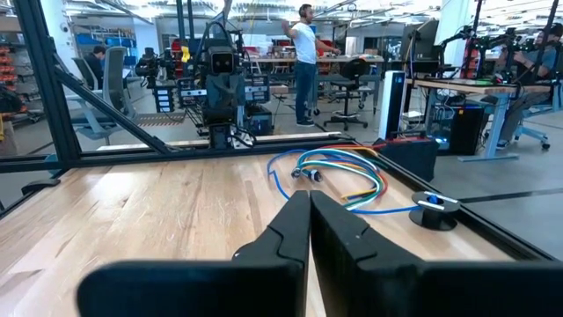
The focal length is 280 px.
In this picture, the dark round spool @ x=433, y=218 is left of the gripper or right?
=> right
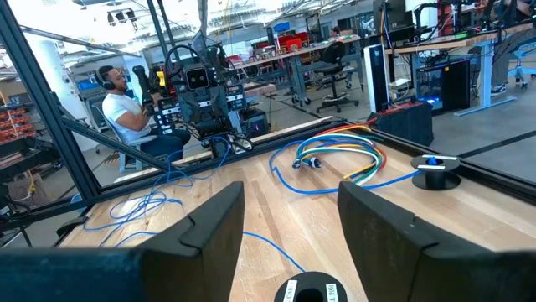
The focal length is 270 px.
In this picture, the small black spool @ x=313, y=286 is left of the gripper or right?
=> right
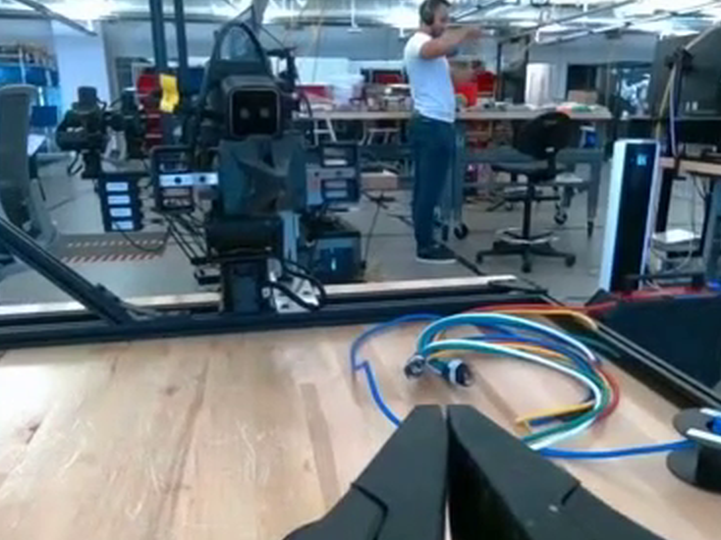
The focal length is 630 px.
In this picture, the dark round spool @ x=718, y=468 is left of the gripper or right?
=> right
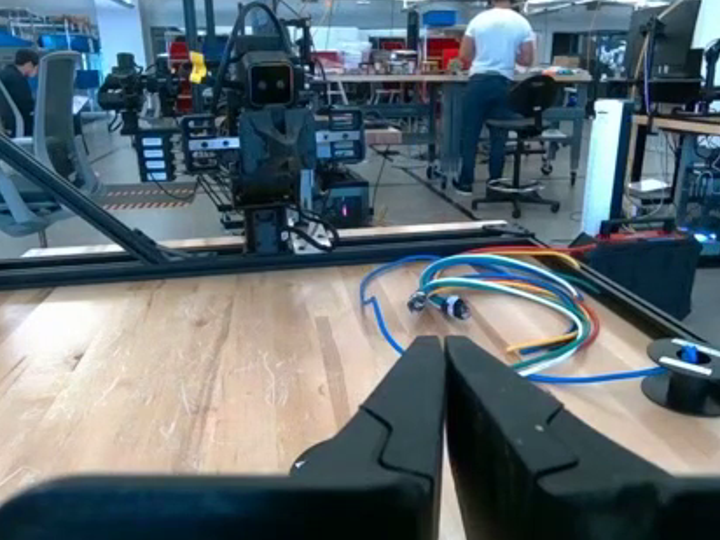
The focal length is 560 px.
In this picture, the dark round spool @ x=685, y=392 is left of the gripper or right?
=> right
